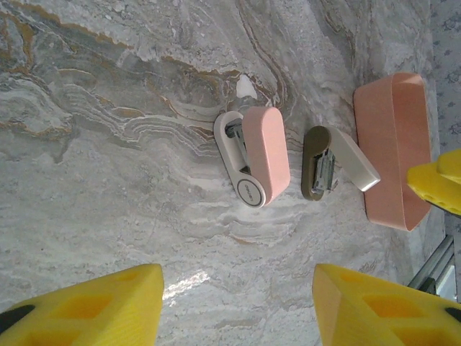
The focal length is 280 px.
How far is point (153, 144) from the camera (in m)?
0.160
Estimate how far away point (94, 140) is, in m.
0.139
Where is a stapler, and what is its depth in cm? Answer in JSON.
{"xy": [252, 145], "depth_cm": 17.1}
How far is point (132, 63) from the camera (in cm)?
15.3
